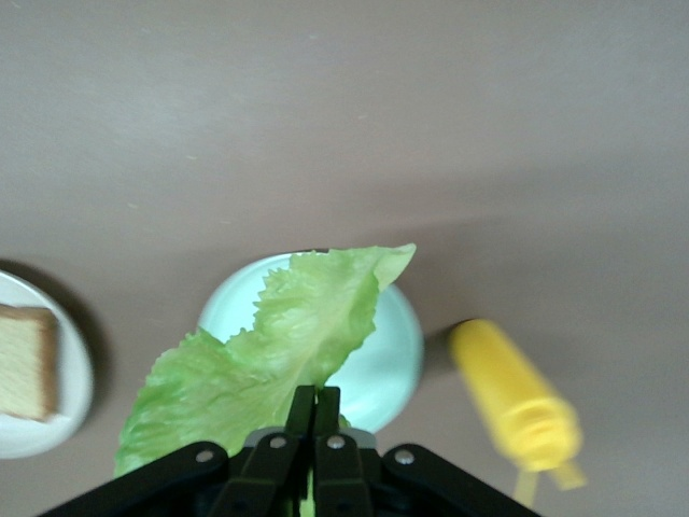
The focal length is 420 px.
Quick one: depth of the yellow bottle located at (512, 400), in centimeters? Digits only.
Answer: 27.3
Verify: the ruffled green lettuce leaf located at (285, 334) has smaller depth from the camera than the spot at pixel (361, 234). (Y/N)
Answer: Y
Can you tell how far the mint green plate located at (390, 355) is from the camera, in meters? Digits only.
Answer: 0.394
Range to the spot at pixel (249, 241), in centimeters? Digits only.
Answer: 37.3
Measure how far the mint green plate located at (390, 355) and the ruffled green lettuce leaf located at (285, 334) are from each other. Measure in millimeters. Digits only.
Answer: 250
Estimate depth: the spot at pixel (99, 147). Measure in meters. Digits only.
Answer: 0.350
